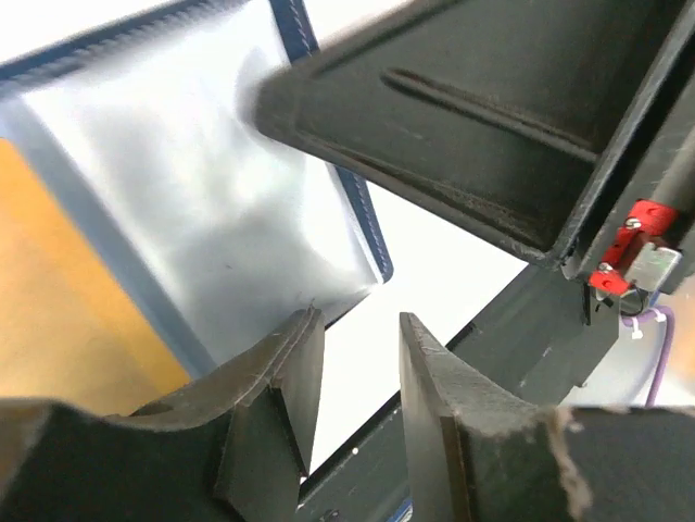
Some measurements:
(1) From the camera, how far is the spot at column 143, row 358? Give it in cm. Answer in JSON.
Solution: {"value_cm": 13.3}
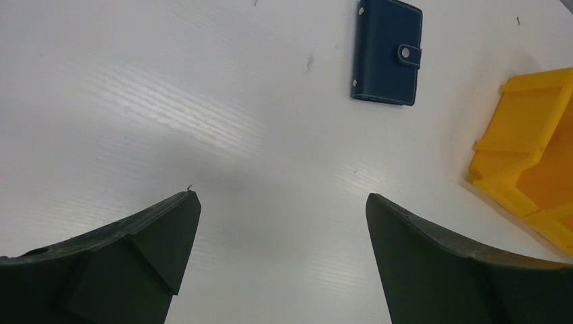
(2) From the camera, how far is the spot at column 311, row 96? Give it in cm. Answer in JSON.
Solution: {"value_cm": 29.4}
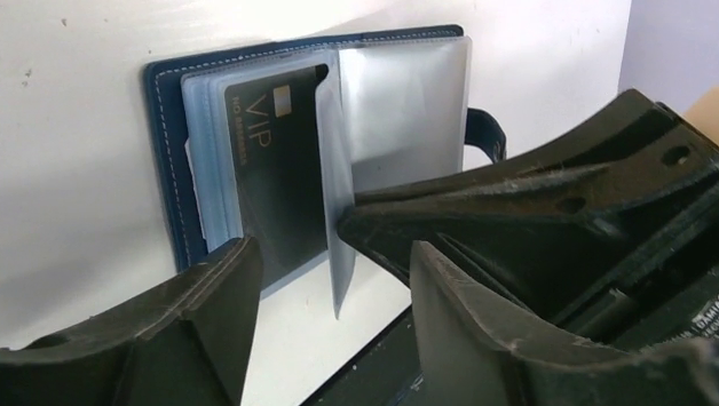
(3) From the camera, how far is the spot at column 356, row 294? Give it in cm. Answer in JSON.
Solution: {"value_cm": 28.5}
